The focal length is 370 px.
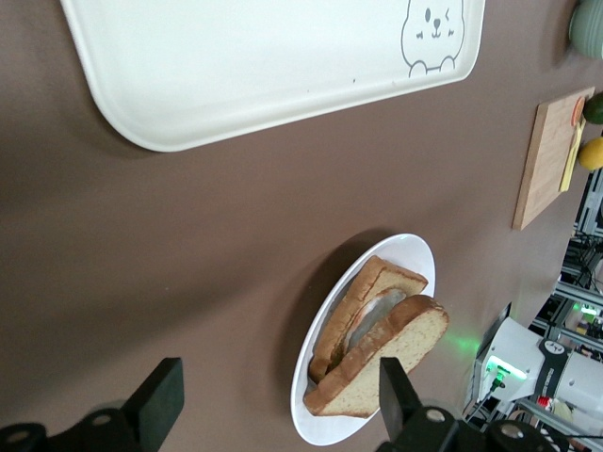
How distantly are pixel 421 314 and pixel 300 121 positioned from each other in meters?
0.185

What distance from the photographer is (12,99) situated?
0.145 m

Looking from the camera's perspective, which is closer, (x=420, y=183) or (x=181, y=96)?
(x=181, y=96)

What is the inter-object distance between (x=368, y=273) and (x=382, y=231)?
72 millimetres

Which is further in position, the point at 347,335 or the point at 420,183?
the point at 420,183

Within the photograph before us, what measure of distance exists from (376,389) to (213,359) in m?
0.173

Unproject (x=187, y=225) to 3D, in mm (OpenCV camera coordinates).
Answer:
(-69, -3, 216)

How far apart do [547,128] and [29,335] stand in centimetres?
76.7

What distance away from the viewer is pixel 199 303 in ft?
0.778

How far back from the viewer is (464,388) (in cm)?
80.8

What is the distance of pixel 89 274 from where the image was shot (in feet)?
0.603

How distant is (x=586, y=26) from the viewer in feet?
1.927

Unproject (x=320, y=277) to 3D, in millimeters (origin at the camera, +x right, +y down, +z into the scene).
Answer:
(14, 41, 321)

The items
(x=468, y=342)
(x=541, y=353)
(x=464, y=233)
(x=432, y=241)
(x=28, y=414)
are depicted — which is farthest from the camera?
(x=541, y=353)

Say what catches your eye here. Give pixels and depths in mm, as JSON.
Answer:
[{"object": "plate", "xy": [325, 431], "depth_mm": 349}]

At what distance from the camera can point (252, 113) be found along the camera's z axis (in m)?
0.223

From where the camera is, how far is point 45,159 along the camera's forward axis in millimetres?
158

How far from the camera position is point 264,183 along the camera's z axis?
0.248 m
